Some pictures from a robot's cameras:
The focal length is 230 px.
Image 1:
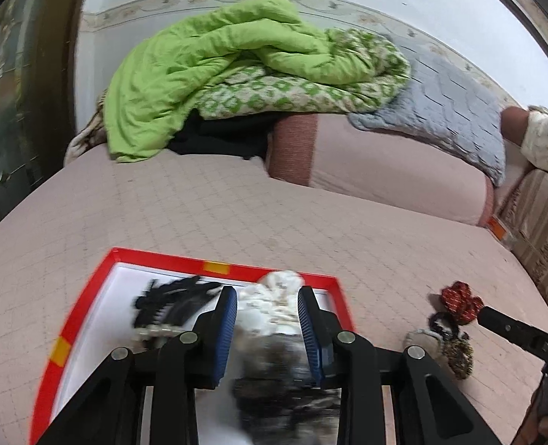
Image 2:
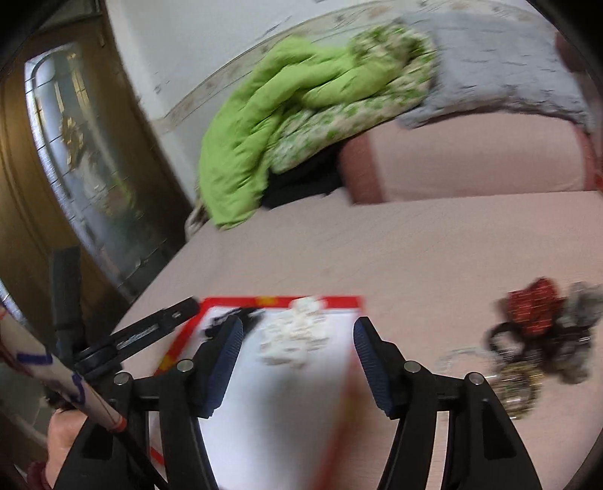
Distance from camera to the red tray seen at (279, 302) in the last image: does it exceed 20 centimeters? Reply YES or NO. YES.
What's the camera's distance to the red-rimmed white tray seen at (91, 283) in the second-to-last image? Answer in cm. It's roughly 17.9 centimeters from the lens.
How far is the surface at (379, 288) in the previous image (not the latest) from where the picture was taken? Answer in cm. It's roughly 29.6 centimeters from the lens.
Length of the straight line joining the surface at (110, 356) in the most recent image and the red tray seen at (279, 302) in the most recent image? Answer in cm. Approximately 23.4 centimeters.
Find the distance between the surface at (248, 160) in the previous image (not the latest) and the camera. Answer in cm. 57.4 centimeters.
